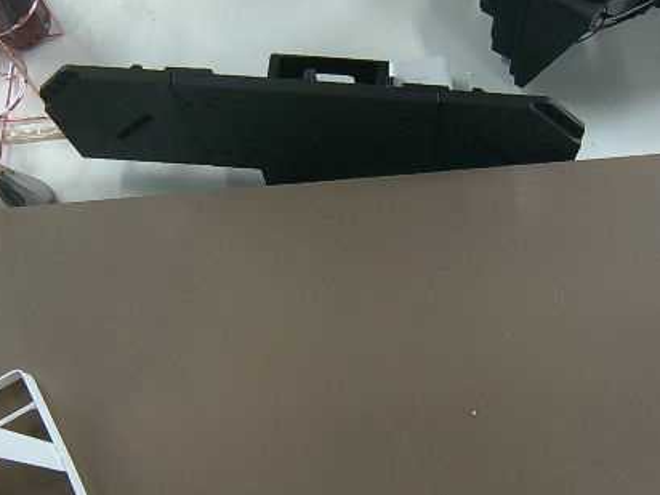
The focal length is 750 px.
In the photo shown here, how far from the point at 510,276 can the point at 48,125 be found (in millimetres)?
432

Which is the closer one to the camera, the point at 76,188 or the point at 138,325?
the point at 138,325

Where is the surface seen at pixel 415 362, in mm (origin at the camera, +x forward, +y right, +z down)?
(492, 57, 77)

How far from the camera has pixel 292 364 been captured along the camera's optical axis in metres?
0.498

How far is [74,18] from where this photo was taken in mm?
739

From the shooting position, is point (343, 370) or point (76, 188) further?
point (76, 188)

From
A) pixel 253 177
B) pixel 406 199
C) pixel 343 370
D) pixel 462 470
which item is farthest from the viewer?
pixel 253 177

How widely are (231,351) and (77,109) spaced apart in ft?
0.714

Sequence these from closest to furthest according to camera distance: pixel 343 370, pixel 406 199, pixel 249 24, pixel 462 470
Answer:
pixel 462 470
pixel 343 370
pixel 406 199
pixel 249 24

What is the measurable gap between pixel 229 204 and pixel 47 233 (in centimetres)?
12.8

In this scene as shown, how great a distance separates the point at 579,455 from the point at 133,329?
308mm

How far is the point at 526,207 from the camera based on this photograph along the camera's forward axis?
0.527 meters

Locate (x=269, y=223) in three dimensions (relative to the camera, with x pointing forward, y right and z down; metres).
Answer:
(0.537, -0.042, -0.017)

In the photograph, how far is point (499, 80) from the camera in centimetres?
68.0

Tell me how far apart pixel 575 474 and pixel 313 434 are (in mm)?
171

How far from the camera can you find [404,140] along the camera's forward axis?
555 millimetres

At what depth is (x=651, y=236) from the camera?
0.512m

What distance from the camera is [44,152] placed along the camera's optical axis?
68.7 cm

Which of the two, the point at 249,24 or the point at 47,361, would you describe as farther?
the point at 249,24

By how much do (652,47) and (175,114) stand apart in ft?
1.446

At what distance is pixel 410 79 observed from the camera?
2.145 ft

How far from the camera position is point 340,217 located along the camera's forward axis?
0.535m

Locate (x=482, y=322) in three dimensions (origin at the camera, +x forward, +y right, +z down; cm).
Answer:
(49.9, 10.4, 5.1)
